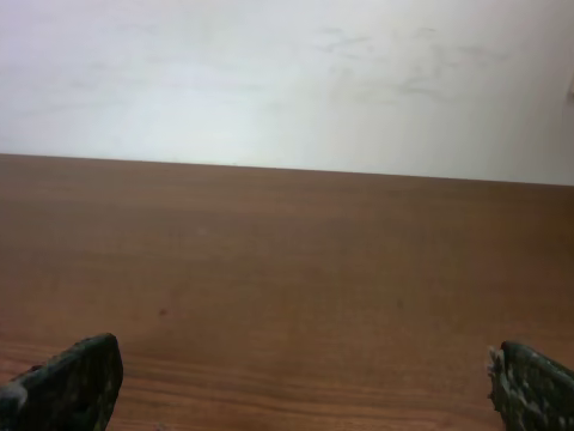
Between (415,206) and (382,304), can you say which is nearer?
(382,304)

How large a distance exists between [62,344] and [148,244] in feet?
0.47

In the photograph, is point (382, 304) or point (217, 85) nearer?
point (382, 304)

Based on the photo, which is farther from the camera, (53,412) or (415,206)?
(415,206)

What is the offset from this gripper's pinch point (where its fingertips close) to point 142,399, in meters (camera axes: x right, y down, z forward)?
(-0.106, 0.094, 0.182)

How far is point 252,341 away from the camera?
32.0 centimetres

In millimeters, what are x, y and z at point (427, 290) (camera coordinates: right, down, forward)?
(138, 73, 373)

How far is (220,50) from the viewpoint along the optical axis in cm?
55.9

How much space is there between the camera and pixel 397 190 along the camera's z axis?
56.4 centimetres

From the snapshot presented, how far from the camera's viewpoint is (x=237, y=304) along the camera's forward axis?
1.175 feet

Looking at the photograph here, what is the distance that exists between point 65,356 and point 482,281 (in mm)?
391

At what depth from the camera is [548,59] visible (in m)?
0.51

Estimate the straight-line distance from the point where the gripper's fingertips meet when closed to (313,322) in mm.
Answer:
251

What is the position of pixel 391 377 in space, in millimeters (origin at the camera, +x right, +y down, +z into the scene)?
(79, 122, 288)

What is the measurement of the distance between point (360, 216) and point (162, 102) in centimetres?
35.2

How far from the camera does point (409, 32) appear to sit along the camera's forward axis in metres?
0.52

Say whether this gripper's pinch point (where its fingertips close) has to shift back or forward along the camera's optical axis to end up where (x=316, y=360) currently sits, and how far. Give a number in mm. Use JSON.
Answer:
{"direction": "forward", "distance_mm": 207}

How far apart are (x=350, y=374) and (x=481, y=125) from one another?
0.45m

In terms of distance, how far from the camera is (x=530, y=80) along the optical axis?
0.53 metres

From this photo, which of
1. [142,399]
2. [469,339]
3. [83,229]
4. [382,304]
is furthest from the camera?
[83,229]

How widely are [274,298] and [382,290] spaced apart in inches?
4.12

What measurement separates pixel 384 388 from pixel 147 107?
0.53 meters

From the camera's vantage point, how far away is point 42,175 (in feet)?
1.97

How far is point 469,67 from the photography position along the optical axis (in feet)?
1.73

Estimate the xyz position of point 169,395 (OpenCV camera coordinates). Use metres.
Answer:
(-0.083, 0.127, 0.279)

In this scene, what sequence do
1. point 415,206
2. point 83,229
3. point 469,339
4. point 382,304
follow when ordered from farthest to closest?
1. point 415,206
2. point 83,229
3. point 382,304
4. point 469,339

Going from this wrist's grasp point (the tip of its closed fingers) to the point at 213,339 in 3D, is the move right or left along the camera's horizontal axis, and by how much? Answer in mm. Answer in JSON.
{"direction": "left", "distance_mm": 66}
